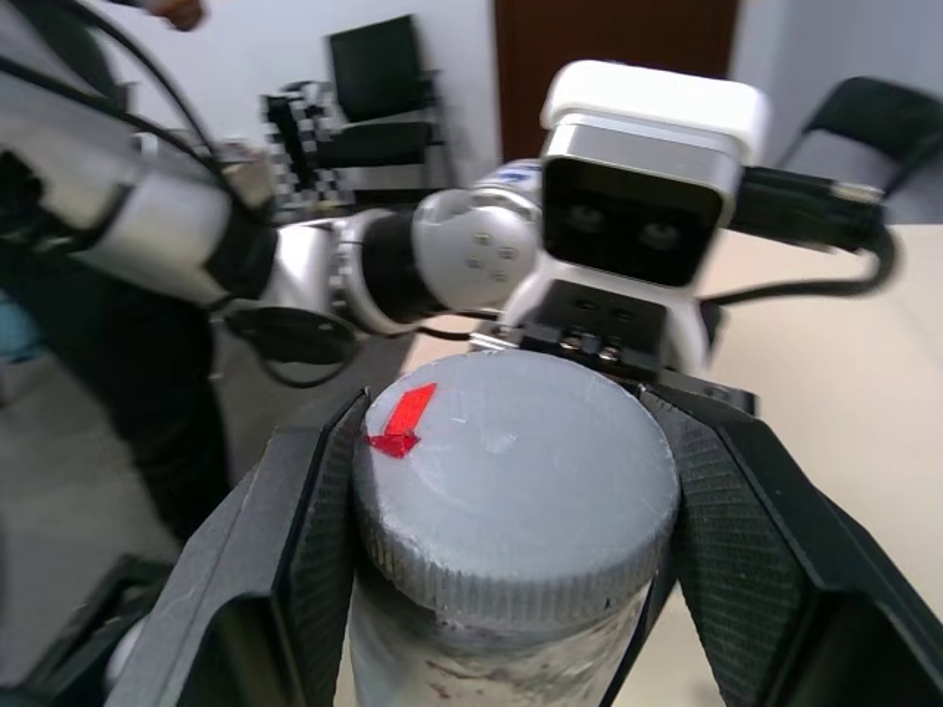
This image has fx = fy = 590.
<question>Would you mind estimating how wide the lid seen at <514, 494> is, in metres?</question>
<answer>0.044 metres</answer>
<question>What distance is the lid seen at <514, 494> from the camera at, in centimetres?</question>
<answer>7.7 centimetres</answer>
